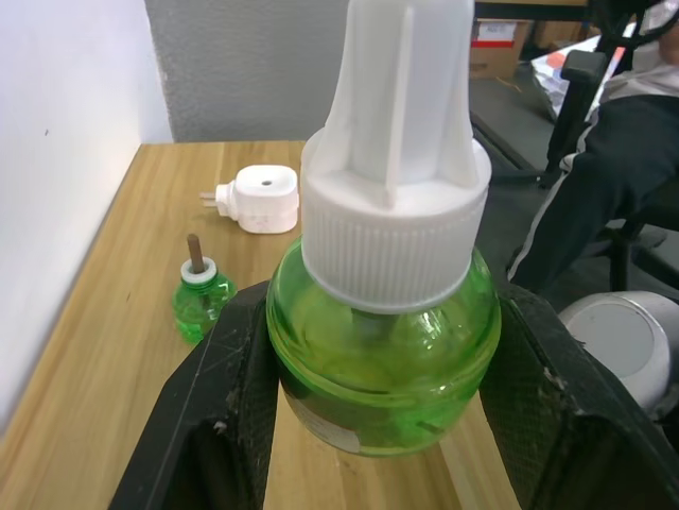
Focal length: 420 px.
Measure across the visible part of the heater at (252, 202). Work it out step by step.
Actual span ≈ 6.1 cm
Opposite edges: (252, 165), (252, 233)
Span in the image = 233 − 165 = 68 px
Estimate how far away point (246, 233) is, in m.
0.357
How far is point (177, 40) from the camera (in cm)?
53.8
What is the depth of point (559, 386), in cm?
6.0
